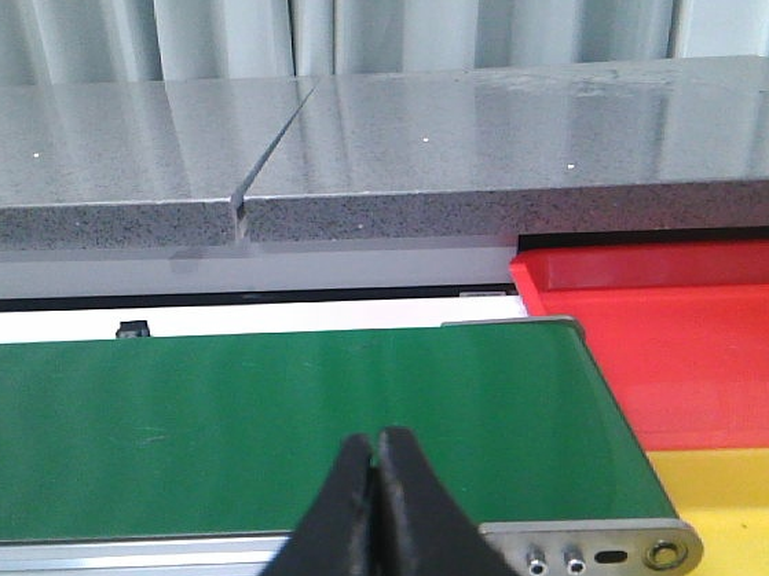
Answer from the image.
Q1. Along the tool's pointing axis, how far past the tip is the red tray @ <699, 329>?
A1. 36 centimetres forward.

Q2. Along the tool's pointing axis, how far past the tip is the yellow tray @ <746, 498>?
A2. 19 centimetres forward.

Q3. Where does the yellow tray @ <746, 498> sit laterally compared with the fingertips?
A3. Estimate: 18 centimetres right.

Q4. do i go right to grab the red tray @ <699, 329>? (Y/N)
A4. Y

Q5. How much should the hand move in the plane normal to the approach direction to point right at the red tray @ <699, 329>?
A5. It's 23 centimetres right and 12 centimetres down in the gripper's frame.

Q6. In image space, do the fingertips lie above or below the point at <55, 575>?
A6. The fingertips appear above the point at <55, 575> in the frame.

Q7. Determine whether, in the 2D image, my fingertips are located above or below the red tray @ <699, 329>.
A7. The fingertips appear below the red tray @ <699, 329> in the 2D image.

